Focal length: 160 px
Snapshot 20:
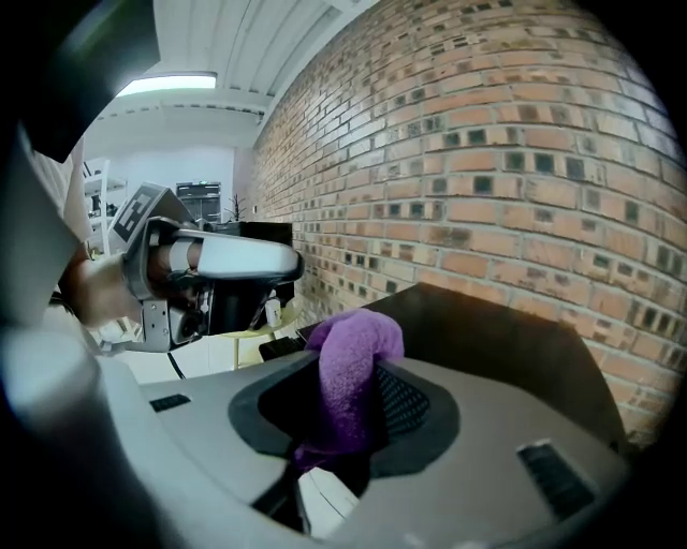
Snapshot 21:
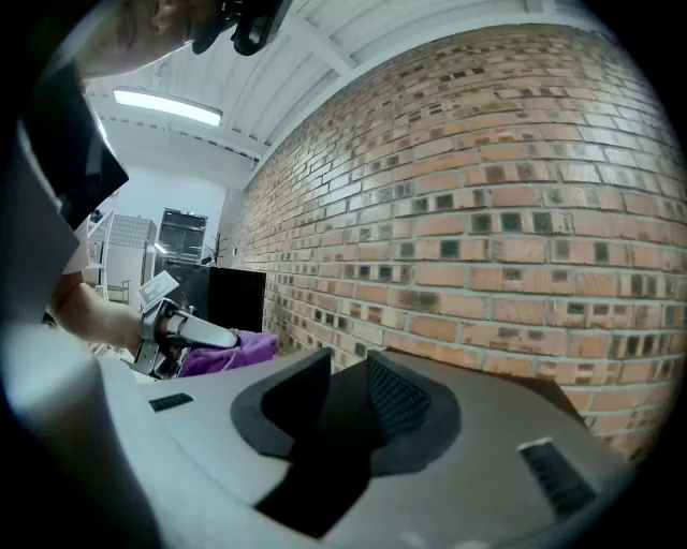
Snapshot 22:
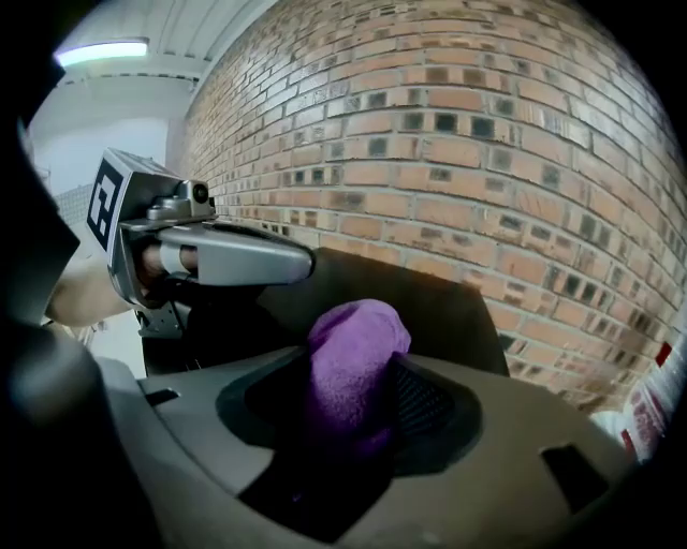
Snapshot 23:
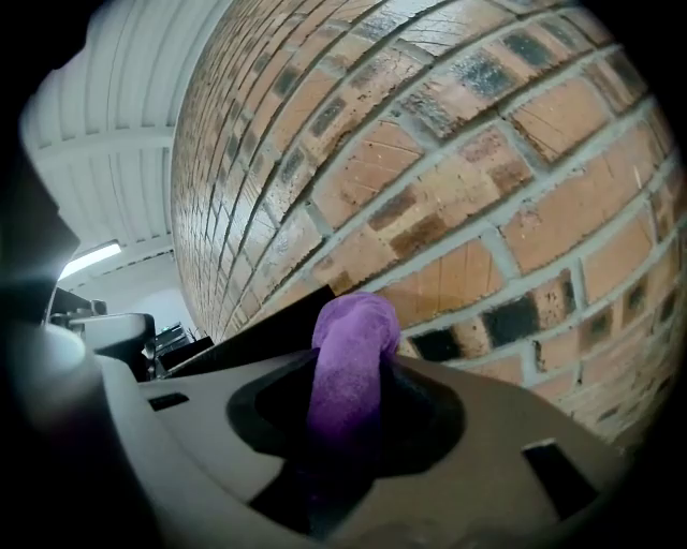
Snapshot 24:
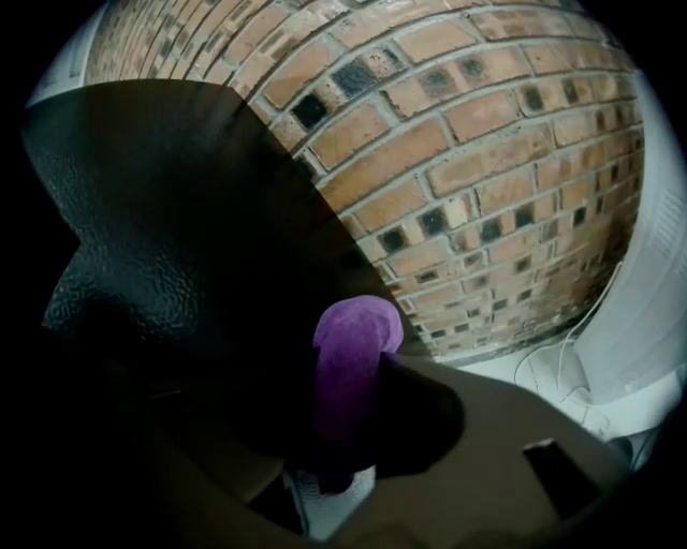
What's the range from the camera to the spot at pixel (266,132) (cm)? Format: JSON {"estimate_cm": 18.5}
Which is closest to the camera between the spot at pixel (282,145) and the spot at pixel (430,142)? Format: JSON {"estimate": "spot at pixel (430,142)"}
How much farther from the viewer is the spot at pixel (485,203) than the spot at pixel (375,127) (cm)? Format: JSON {"estimate_cm": 2.8}
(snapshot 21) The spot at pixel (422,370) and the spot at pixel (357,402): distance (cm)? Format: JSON {"estimate_cm": 16.6}
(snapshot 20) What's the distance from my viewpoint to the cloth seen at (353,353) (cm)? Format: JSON {"estimate_cm": 8.6}
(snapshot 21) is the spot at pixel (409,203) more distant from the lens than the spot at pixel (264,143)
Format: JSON {"estimate": false}
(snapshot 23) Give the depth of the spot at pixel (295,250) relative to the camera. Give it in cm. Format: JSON {"estimate_cm": 20.3}
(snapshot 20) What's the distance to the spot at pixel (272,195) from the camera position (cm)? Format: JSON {"estimate_cm": 135.0}
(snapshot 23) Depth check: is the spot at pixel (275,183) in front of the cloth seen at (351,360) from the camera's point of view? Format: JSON {"estimate": false}
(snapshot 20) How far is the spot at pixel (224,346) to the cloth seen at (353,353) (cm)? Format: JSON {"estimate_cm": 183.7}
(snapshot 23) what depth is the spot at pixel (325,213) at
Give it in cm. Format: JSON {"estimate_cm": 16.2}
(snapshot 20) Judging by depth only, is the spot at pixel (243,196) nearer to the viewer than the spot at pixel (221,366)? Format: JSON {"estimate": false}
